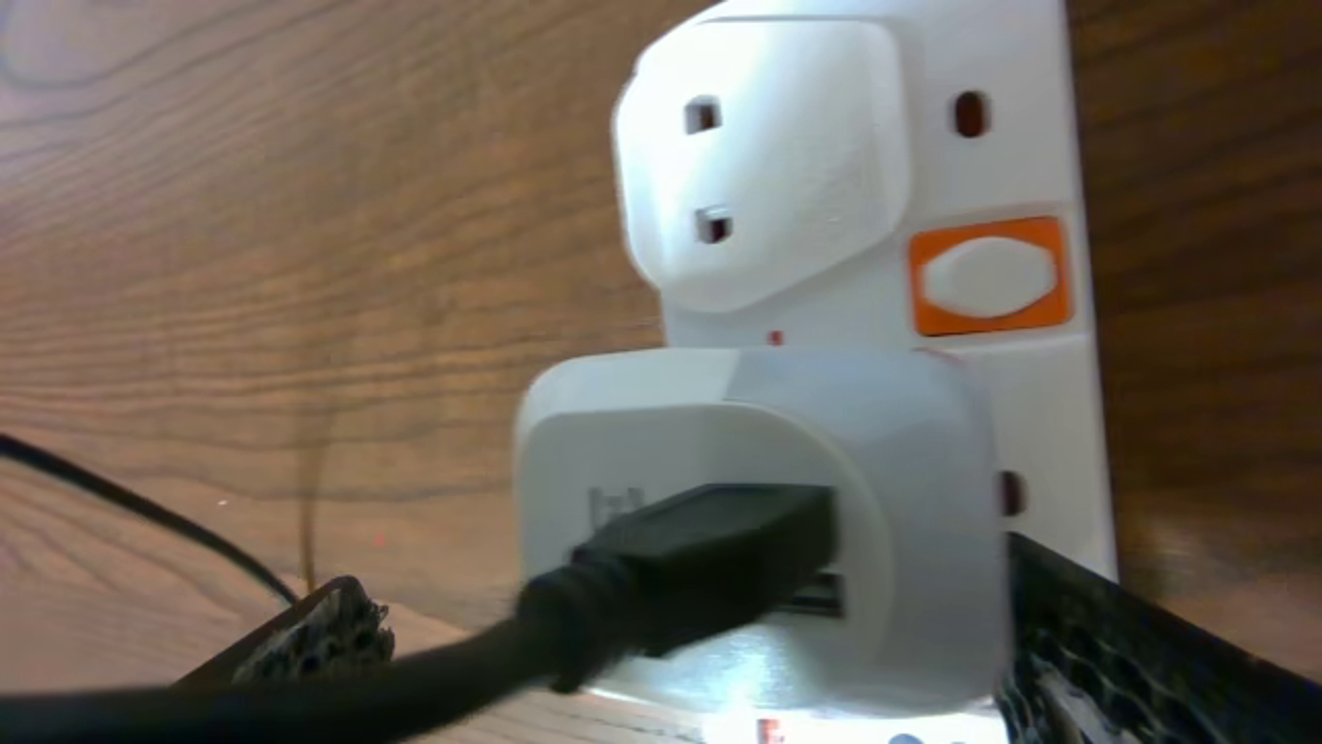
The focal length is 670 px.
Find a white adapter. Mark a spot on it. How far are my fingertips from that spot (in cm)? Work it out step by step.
Where the fingertips would meet: at (653, 615), depth ~ 9.5 cm
White adapter: at (852, 195), depth ~ 10.0 cm
Ahead = object depth - fingertip depth = 10.0 - 9.5 = 0.5 cm
Right of the fingertips ~ 3.0 cm
Down from the fingertips ~ -6.1 cm
Distance = sqrt(ahead**2 + right**2 + down**2) = sqrt(0.5**2 + 3.0**2 + (-6.1)**2) = 6.8 cm
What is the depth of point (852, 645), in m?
0.074
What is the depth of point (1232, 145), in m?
0.101
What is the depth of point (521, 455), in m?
0.097
